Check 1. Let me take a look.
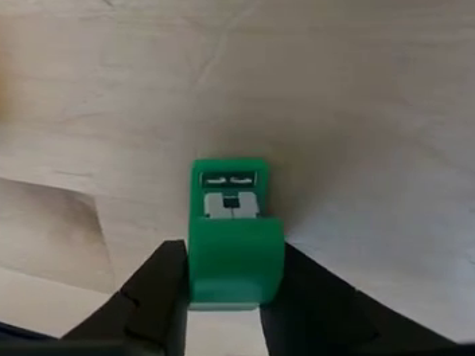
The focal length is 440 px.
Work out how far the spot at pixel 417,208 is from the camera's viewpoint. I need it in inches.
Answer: 3.8 inches
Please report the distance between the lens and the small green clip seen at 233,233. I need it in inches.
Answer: 3.3 inches
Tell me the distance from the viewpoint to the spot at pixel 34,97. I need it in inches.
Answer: 3.9 inches
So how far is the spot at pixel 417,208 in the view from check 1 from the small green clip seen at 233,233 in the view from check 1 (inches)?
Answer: 1.6 inches
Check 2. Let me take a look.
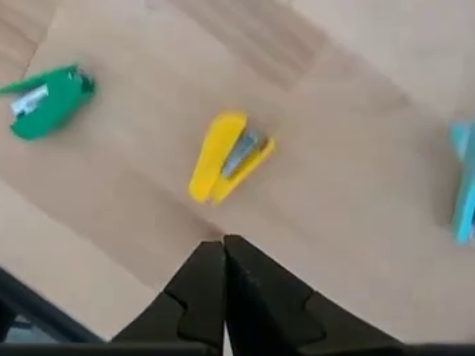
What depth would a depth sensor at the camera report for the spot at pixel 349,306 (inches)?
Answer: 8.5 inches
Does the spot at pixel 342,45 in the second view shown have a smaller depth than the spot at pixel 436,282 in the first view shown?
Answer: nope
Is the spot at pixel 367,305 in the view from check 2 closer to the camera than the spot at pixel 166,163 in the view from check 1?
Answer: nope
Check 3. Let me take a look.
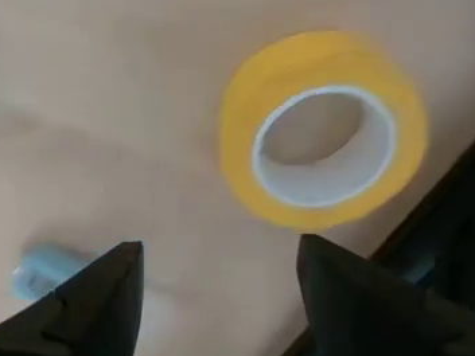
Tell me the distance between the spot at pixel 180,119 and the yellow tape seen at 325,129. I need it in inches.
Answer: 2.1 inches
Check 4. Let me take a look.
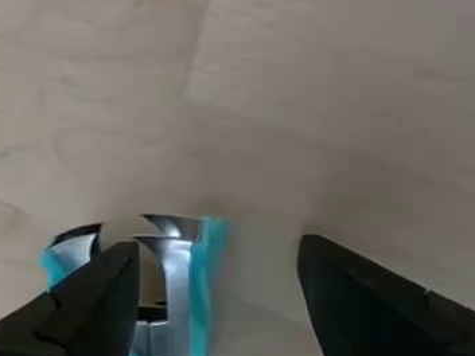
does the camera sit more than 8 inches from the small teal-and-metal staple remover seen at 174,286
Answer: nope
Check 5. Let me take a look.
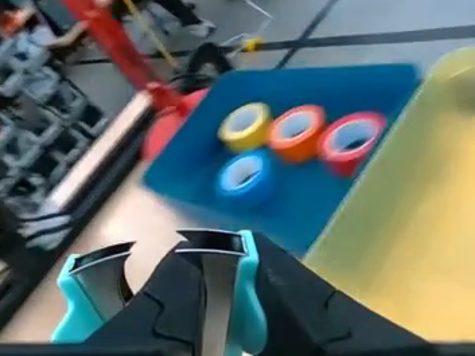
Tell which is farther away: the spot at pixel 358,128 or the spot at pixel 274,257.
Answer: the spot at pixel 358,128
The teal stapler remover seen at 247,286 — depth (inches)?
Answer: 3.4 inches
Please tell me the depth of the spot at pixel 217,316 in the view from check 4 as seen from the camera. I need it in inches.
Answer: 4.9 inches
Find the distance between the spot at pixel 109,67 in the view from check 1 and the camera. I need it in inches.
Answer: 3.5 inches
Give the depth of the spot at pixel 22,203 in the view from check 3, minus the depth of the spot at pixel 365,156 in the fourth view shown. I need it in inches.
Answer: 2.7 inches
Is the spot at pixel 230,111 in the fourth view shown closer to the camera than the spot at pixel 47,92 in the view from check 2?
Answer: yep
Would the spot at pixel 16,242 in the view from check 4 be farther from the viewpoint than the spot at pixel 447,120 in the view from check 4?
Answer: yep
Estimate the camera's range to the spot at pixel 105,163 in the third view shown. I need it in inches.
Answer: 6.5 inches
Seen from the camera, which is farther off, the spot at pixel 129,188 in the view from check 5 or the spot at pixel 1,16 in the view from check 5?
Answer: the spot at pixel 1,16 in the view from check 5
